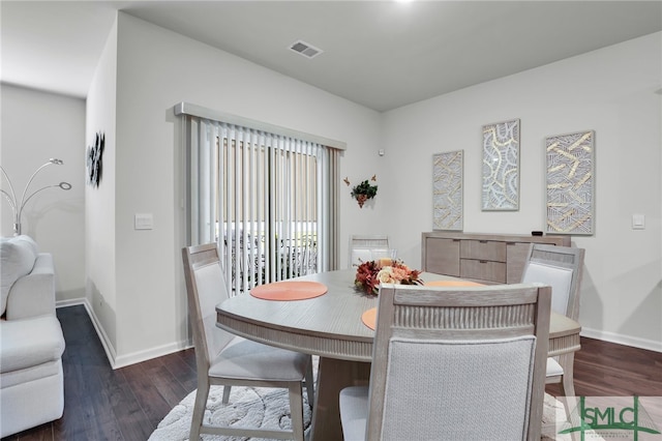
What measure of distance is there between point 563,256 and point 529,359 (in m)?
1.22

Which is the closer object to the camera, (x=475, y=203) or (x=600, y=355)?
(x=600, y=355)

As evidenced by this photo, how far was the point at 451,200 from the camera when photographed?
3949 millimetres

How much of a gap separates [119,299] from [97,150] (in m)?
1.54

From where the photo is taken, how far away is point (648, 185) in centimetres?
273

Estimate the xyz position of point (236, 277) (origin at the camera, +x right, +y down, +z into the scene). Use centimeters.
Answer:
(-91, 55, 302)

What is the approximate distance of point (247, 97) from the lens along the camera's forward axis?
3.18m

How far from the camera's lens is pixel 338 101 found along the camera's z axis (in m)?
4.15

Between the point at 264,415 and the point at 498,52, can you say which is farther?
the point at 498,52

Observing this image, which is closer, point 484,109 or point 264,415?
point 264,415

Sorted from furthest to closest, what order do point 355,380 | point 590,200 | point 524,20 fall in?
point 590,200, point 524,20, point 355,380

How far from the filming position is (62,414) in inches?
69.5

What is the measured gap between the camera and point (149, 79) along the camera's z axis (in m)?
2.55

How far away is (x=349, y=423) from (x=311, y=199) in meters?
2.95

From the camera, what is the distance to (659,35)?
269 centimetres

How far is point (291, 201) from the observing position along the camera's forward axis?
140 inches

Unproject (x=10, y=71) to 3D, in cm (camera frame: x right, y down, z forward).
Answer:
(-343, -159, 337)

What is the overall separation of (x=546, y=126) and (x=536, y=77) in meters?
0.56

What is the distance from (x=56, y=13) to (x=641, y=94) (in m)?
4.90

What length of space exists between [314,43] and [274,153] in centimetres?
113

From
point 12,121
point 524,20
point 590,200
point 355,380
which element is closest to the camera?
point 355,380

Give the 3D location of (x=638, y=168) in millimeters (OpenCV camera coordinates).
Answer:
(2710, -460, 2775)

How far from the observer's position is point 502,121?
11.7 feet
